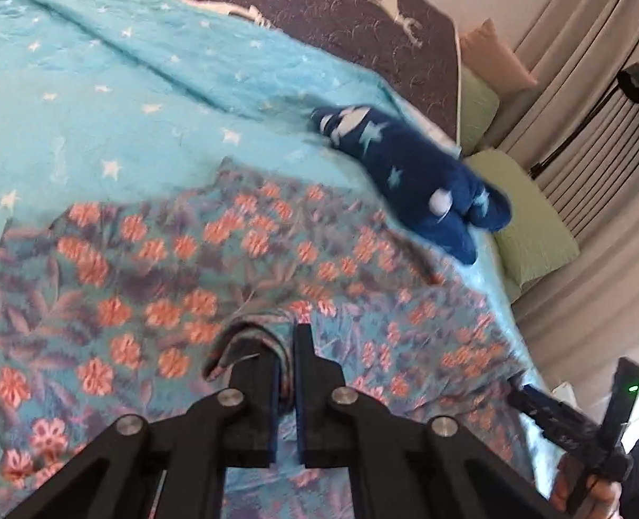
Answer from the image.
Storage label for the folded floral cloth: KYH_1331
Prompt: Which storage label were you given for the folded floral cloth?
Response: The storage label for the folded floral cloth is KYH_1331.

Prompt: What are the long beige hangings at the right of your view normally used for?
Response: Covering a window and blocking light

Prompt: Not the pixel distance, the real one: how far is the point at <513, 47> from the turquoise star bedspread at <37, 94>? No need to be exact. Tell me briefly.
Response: Straight line: 1744 mm.

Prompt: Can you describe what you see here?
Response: My gripper is pinching a fold of floral fabric on a bed with a light blue star-patterned cover, with a dark blue star-patterned cushion or soft toy, some pillows and curtains beyond, and someone's hand holding a black device on the right.

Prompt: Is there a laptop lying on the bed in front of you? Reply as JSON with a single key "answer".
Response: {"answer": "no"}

